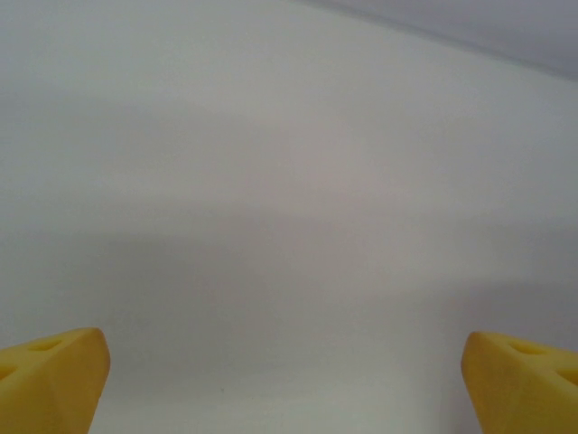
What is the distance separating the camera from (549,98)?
469mm

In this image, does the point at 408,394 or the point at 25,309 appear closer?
the point at 25,309

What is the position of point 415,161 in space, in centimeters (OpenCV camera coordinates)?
(11.7, -5.0, 31.7)

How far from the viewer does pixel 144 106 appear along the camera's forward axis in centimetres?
25.3

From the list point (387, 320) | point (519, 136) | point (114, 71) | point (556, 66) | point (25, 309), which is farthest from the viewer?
point (556, 66)

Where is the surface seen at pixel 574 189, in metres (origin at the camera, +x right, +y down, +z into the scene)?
(0.312, -0.030, 0.379)

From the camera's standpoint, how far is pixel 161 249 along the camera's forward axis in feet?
0.68

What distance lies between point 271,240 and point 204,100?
125mm

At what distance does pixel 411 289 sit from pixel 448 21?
0.41 m

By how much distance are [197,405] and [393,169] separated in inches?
9.07

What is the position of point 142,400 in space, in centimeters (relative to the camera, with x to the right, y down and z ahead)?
(-6.9, 8.8, 16.8)

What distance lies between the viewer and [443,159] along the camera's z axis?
1.089 ft

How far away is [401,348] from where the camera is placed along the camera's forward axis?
223mm

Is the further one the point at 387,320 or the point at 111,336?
the point at 387,320

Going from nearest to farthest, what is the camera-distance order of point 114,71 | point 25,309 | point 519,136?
point 25,309 → point 114,71 → point 519,136

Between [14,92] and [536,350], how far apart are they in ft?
0.97

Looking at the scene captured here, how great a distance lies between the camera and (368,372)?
20.9 centimetres

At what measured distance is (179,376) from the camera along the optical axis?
0.18 m

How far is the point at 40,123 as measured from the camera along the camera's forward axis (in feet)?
0.73

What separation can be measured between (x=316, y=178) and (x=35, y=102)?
196mm

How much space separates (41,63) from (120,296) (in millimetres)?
178

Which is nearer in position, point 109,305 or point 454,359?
point 109,305

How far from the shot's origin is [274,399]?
186 millimetres
